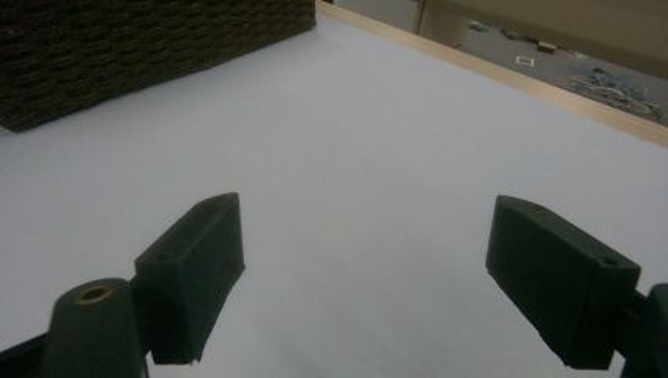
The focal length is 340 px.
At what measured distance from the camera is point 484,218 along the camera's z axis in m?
0.250

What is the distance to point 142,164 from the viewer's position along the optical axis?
27.3cm

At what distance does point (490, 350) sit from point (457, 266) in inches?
2.04

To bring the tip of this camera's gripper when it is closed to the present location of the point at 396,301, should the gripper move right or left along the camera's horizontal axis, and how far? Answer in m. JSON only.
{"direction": "right", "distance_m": 0.028}

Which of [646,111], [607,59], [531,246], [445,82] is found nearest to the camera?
[531,246]

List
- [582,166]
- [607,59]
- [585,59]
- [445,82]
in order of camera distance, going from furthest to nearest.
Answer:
[585,59] → [607,59] → [445,82] → [582,166]

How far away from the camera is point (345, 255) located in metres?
0.222

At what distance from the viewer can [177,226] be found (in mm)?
79

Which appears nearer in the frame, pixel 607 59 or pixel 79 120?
pixel 79 120

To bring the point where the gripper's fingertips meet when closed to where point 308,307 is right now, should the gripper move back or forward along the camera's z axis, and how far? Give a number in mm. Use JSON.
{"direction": "forward", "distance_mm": 83}

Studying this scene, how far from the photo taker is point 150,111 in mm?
326

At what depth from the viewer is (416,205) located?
0.256 meters

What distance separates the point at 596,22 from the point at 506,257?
1.579 m

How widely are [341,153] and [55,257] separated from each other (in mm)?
210

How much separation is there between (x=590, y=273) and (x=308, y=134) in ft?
0.864

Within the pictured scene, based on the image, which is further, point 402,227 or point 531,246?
point 402,227

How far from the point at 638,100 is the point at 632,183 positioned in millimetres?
1888

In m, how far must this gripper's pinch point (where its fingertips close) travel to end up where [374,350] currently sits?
0.105

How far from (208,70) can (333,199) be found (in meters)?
0.241

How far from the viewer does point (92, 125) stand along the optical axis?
30.6 cm

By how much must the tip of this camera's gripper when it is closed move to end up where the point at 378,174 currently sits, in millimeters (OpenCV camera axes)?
(28, -19, 166)

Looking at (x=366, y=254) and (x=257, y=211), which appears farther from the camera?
(x=257, y=211)

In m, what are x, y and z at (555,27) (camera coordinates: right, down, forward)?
(0.866, -0.630, 1.325)

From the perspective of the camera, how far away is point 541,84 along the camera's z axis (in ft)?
1.465

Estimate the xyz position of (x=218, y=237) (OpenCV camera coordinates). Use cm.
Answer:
(-2.8, 1.2, 8.2)

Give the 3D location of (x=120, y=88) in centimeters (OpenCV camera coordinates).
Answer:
(-20.8, -9.8, 33.3)

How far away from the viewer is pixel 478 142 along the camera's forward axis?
314mm
